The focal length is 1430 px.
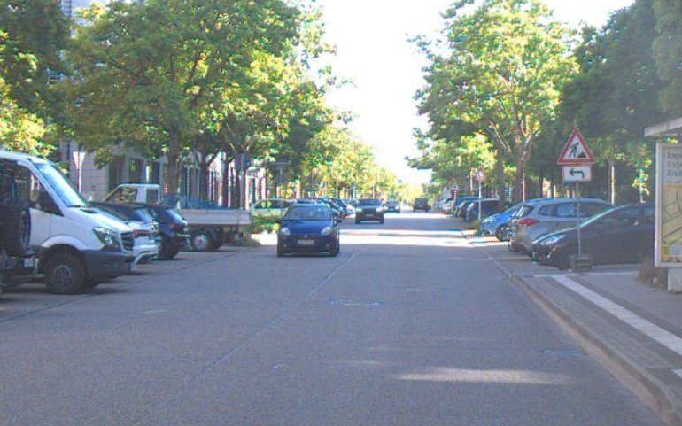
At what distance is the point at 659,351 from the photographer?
13.7m

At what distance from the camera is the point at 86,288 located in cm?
2572

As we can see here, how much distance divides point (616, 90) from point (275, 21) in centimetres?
1429

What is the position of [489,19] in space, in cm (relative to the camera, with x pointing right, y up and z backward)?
(730, 903, -6976)

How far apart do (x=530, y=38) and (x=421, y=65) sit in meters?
5.41

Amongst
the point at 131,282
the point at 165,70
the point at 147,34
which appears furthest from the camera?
the point at 165,70

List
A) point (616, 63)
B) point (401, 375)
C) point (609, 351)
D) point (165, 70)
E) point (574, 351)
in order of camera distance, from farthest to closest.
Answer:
point (165, 70)
point (616, 63)
point (574, 351)
point (609, 351)
point (401, 375)

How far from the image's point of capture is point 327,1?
74.6 m

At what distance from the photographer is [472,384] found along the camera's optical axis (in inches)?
492

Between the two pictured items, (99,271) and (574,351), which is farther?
(99,271)

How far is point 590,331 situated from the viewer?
16.6 metres

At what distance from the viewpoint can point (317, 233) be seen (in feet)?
134

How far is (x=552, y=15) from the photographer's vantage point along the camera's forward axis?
71047mm

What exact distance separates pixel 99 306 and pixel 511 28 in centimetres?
4546

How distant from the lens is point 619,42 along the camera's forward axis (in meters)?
42.8

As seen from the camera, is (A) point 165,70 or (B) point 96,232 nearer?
(B) point 96,232

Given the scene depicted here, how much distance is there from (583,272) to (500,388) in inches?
622

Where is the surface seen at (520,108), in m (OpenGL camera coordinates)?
(8.68, 4.83, -68.71)

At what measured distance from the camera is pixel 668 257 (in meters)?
22.2

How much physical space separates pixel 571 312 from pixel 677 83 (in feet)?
56.8

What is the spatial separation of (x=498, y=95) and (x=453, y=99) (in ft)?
7.47

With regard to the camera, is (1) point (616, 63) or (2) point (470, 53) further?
(2) point (470, 53)

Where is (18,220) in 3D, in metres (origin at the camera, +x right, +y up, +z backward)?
(-4.43, -0.09, -20.14)
